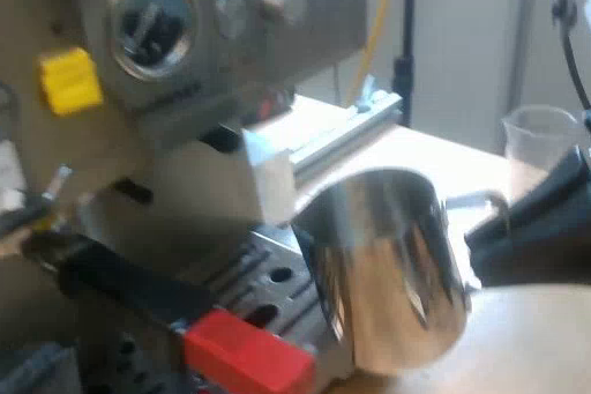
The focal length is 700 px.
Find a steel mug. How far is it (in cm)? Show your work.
Location: (382, 314)
Edges: (351, 349), (415, 172)
Span in pixels = √((415 - 351)² + (349 - 172)²) = 188 px
Actual span ≈ 10.4 cm
Depth = focal length × actual span / span in pixels = 700 × 10.4 / 188 = 38.7 cm
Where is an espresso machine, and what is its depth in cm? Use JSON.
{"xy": [147, 337], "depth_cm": 26.7}
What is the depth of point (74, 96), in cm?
25.6
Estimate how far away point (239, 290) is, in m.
0.491
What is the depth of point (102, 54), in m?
0.264
